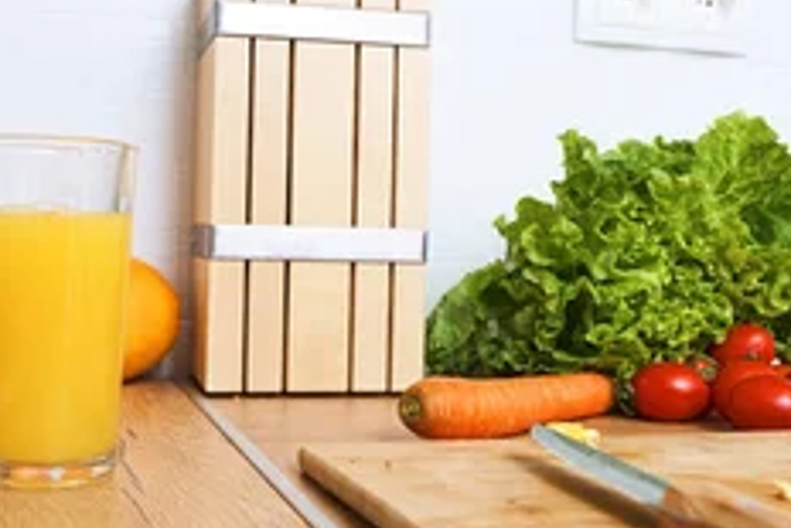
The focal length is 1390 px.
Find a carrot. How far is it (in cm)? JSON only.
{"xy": [499, 403], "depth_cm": 63.6}
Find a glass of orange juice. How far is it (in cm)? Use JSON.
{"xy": [49, 308], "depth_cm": 50.9}
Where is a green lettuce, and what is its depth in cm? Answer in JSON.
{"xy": [652, 260], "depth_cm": 73.6}
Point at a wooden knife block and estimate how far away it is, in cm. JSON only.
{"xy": [311, 161], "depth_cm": 74.2}
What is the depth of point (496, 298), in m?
0.799
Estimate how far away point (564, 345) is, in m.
0.766
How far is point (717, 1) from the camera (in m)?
0.959
